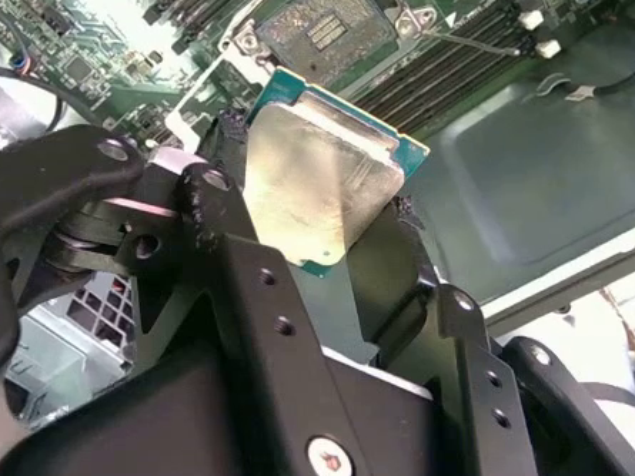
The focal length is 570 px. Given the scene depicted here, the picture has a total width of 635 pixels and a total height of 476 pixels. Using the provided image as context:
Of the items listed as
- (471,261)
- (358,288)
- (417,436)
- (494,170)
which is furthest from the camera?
(494,170)

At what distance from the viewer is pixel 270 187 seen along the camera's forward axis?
0.476 ft

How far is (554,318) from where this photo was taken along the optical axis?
42.7 cm

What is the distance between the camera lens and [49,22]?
0.952 feet

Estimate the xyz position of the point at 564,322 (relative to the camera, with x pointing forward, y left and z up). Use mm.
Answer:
(424, -177, -61)

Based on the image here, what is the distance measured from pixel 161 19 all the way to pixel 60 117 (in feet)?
0.338

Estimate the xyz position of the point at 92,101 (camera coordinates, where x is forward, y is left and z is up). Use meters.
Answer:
(0.320, 0.132, 0.080)

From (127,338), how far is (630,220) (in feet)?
0.925

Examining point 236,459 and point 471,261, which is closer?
point 236,459

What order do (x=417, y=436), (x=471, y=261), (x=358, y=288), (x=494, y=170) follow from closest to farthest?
(x=417, y=436), (x=358, y=288), (x=471, y=261), (x=494, y=170)

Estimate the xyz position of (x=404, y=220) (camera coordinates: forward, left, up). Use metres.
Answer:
(0.147, -0.022, 0.005)

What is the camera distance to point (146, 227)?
0.103 m

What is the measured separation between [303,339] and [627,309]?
47.5cm

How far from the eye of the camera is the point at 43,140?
92 millimetres

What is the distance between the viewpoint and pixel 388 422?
3.34 inches

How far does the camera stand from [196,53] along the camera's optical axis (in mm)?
307

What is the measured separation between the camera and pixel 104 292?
0.358 m

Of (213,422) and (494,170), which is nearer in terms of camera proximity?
(213,422)

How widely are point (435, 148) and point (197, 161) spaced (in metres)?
0.243

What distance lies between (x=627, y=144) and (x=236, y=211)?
0.696ft

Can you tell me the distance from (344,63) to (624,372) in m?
0.285

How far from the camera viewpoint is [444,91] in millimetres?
327

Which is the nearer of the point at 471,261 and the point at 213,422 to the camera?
the point at 213,422
